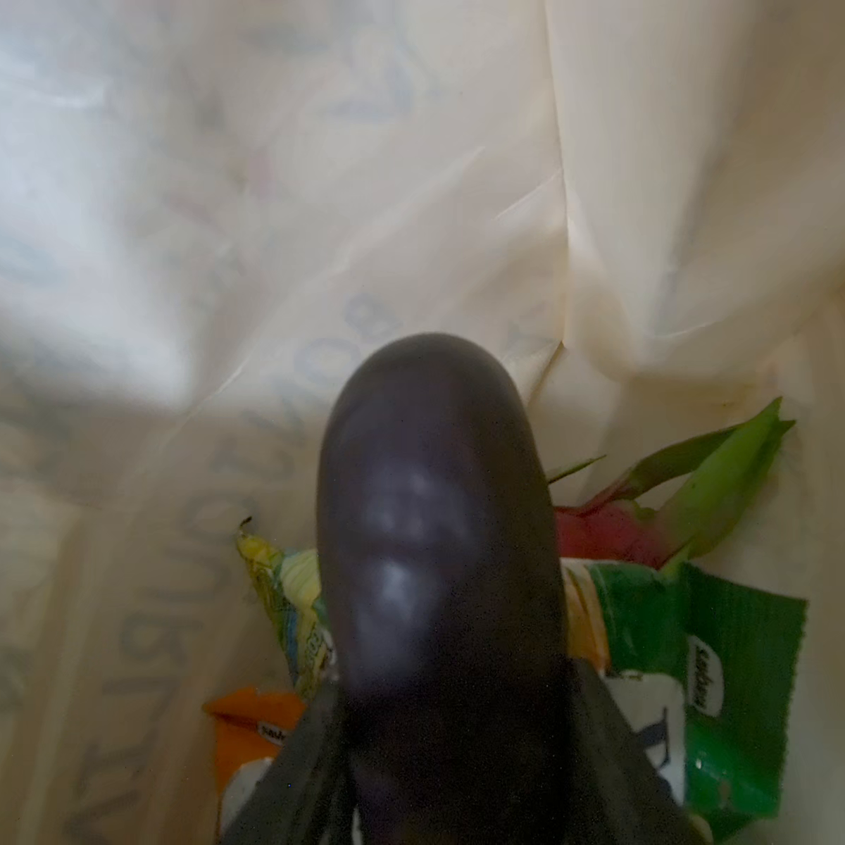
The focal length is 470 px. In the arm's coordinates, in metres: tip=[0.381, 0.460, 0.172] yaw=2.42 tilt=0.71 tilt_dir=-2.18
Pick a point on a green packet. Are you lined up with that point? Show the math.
Green packet: at (681, 673)
Where the gripper would land if it went straight down: (456, 688)
Offset right in the image ~ 0.055 m
Offset up in the image ~ -0.005 m, after correcting for the viewing angle (in raw pixels, the point is above the landing spot)
Image right, in the arm's axes = (cos(yaw), sin(yaw)) = (cos(2.42), sin(2.42)) = (-0.751, 0.661)
Image up, in the arm's axes = (-sin(yaw), cos(yaw)) = (-0.661, -0.751)
Move = offset right * image right + offset up * image up = 0.055 * (-0.751, 0.661) + (-0.005) * (-0.661, -0.751) = (-0.038, 0.040) m
Target = tip + move = (0.381, 0.460) + (-0.038, 0.040) = (0.343, 0.500) m
Length of the move = sqrt((-0.038)**2 + 0.040**2) = 0.055 m
Lined up (within 0.02 m)? 0.055 >= 0.02, so no
